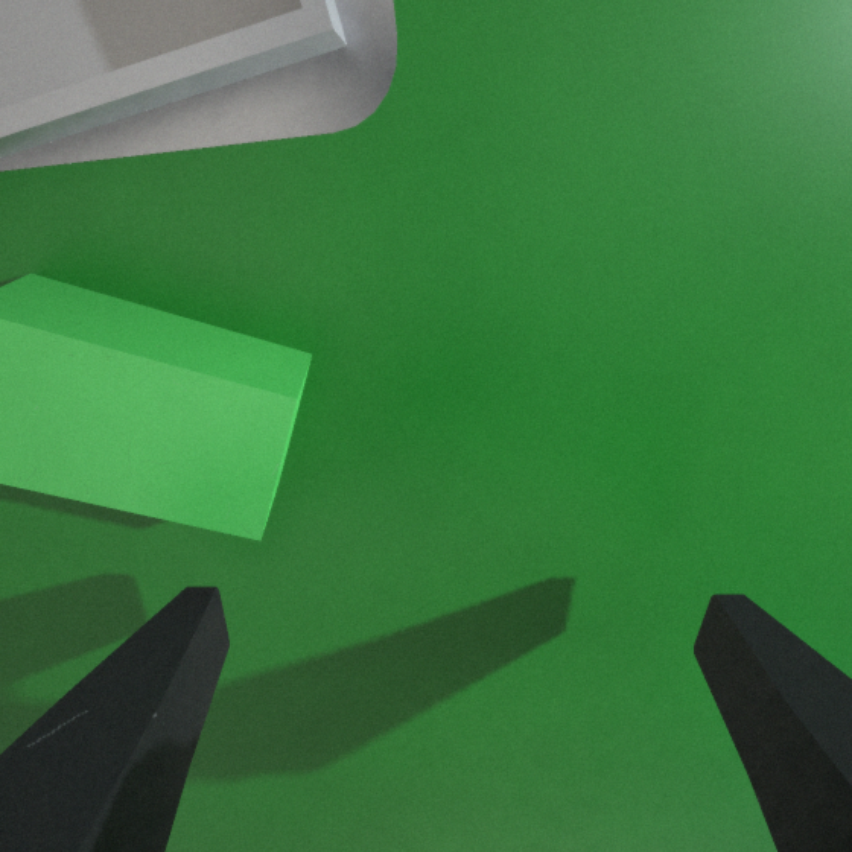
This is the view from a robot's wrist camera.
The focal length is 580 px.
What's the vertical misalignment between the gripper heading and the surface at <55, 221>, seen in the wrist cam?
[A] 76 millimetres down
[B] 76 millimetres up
[B] 76 millimetres up
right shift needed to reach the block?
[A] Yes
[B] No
[B] No
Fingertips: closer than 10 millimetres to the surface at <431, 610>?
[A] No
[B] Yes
[A] No
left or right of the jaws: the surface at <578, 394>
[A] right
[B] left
[A] right
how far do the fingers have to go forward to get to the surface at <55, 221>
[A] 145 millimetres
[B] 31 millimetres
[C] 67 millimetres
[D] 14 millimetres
[D] 14 millimetres
